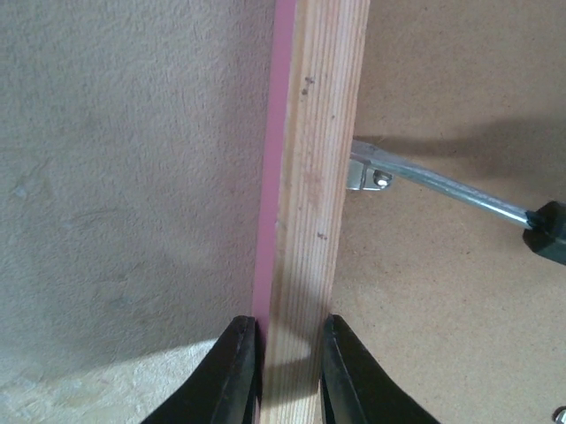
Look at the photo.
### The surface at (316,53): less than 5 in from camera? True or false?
True

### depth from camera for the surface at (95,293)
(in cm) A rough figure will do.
About 9 cm.

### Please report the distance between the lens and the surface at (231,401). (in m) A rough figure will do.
Its depth is about 0.06 m.

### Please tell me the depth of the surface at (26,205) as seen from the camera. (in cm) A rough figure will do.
That's 8 cm.

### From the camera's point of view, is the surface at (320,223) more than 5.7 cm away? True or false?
True

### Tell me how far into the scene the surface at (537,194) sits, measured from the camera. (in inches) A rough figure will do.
Somewhere near 4 in.

